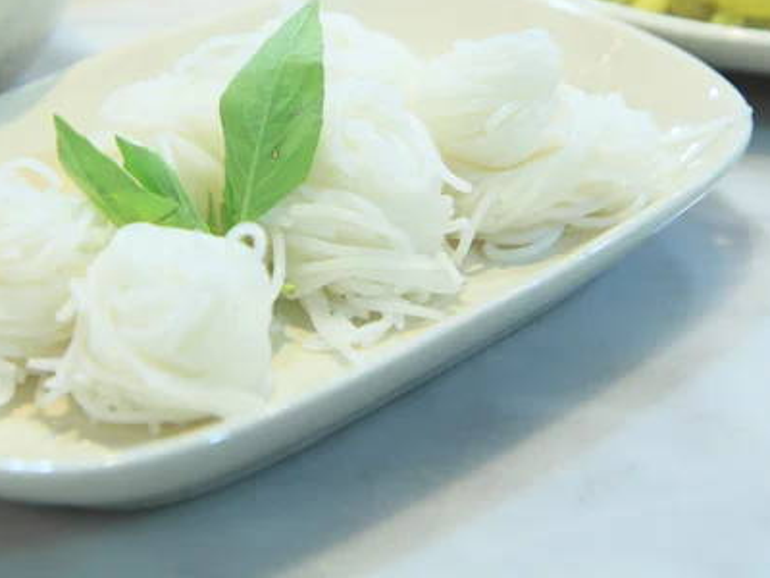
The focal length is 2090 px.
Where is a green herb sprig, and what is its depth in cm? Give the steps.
Pixel: (249, 137)
Opposite edges: (101, 210), (324, 83)
Apparent size = sqrt((324 - 101)**2 + (210 - 83)**2) = 257 px
Actual size ~ 5.8 cm
Distance = focal length * actual size / apparent size = 2090 * 5.8 / 257 = 47.2 cm
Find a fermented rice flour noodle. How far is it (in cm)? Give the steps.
Pixel: (368, 220)
Opposite edges: (353, 355), (378, 83)
Apparent size = sqrt((378 - 353)**2 + (355 - 83)**2) = 273 px
Actual size ~ 6.3 cm
Distance = focal length * actual size / apparent size = 2090 * 6.3 / 273 = 48.2 cm
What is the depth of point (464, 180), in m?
0.508
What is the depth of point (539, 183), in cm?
49.8
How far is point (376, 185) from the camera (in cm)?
47.9
